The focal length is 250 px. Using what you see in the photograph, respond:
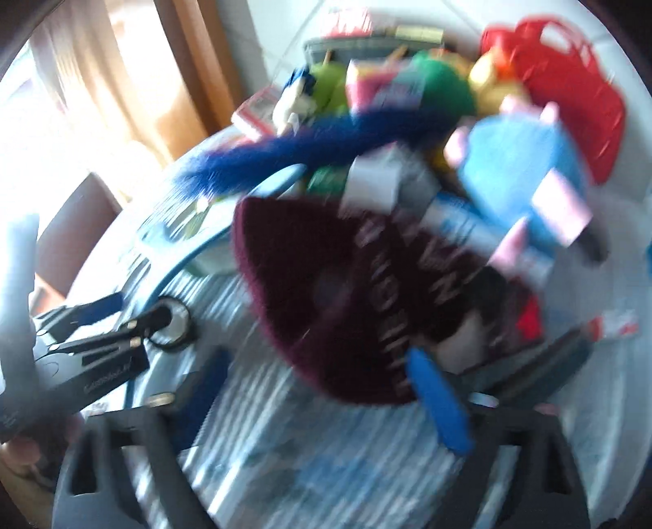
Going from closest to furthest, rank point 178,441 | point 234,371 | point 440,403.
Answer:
point 178,441, point 440,403, point 234,371

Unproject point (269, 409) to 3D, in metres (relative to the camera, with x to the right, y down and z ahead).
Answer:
(-0.040, 0.100, 0.163)

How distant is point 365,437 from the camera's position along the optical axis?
0.471 feet

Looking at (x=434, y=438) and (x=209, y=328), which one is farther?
(x=209, y=328)

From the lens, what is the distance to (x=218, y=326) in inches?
8.19

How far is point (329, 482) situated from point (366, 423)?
0.169 ft

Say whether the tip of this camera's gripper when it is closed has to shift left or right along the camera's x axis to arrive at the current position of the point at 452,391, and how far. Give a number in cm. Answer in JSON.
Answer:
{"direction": "right", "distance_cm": 4.6}

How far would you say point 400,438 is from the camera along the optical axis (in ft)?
0.455

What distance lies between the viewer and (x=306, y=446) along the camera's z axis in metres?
0.144

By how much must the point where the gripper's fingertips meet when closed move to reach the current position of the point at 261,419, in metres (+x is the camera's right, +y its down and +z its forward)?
(-0.046, 0.070, 0.029)

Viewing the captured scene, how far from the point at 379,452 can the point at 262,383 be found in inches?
3.98

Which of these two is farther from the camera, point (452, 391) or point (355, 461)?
point (355, 461)

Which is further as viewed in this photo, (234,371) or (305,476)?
(234,371)

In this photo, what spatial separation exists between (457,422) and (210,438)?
0.580ft

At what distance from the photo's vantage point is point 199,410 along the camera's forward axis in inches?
2.82

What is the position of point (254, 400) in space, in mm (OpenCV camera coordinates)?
(-52, 95, 168)

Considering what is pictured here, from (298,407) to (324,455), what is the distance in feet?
0.134

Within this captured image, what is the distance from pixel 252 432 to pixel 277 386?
0.137 feet

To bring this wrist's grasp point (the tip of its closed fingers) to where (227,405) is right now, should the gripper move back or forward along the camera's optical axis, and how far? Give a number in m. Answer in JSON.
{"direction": "forward", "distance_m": 0.037}

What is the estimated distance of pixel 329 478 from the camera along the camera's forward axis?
127 millimetres

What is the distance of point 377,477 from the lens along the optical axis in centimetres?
12.4

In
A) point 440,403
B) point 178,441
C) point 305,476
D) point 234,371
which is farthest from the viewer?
point 234,371

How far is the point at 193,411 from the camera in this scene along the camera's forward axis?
0.068m

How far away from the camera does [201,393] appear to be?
7.6 cm

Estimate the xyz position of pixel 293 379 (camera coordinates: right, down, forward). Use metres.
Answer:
(-0.022, 0.079, 0.176)

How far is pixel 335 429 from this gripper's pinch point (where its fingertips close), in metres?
0.074

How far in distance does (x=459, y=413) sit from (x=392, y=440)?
0.326 feet
